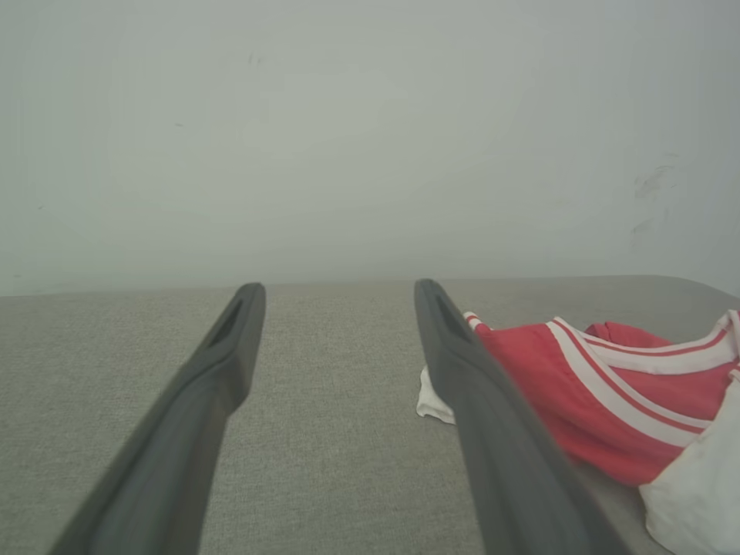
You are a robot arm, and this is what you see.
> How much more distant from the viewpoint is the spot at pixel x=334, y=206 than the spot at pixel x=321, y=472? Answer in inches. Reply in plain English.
From the viewpoint, the spot at pixel x=334, y=206 is farther than the spot at pixel x=321, y=472 by approximately 14.9 inches.
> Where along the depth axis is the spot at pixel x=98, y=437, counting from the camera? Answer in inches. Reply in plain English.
The z-distance from the camera to the spot at pixel x=98, y=437 is 9.3 inches.
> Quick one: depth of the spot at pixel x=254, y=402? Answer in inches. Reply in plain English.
From the viewpoint of this photo, the spot at pixel x=254, y=402 is 10.8 inches away.
